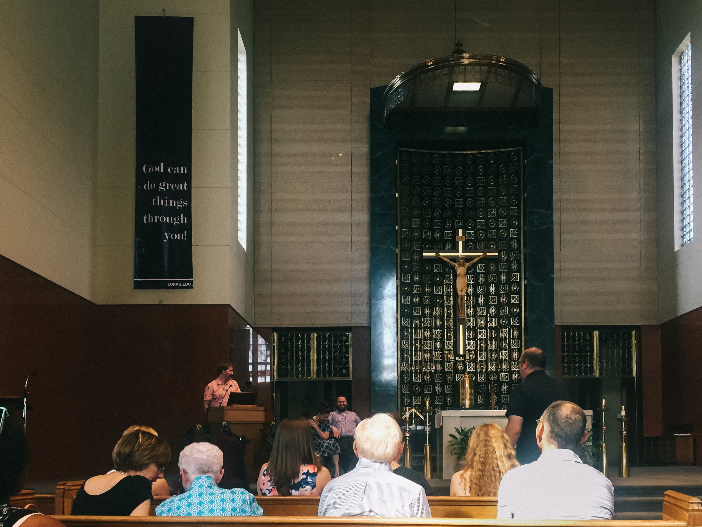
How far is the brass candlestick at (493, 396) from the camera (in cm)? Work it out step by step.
Edges: (492, 382), (493, 410)
True size: about 39.0 cm
Size in the image = sqrt((493 - 492)^2 + (410 - 382)^2) = 28 px
Focal length: about 800 px
Depth = focal length * true size / size in the image = 800 * 39.0 / 28 = 1114.3 cm
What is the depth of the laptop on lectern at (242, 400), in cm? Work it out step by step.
Edges: (228, 399), (257, 398)
True size: about 34.6 cm
Size in the image = sqrt((257 - 228)^2 + (399 - 398)^2) = 29 px
Depth = focal length * true size / size in the image = 800 * 34.6 / 29 = 954.5 cm
